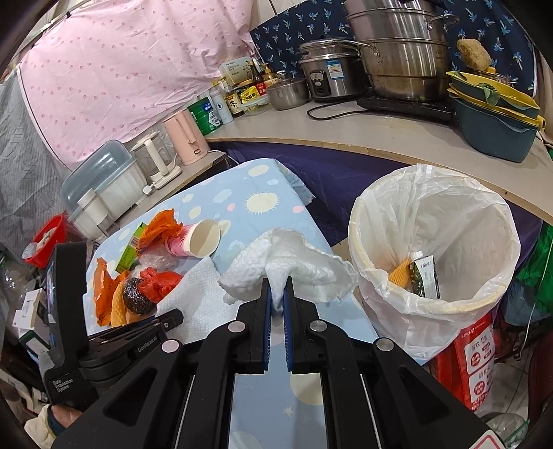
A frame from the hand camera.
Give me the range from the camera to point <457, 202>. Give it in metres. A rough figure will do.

approximately 0.26 m

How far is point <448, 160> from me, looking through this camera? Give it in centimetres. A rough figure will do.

approximately 27 cm

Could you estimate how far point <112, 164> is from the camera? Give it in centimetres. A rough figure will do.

approximately 65 cm

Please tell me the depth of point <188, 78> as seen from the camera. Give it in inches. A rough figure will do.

approximately 33 in

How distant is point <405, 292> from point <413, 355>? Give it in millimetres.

approximately 108 mm

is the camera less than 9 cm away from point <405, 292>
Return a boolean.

false

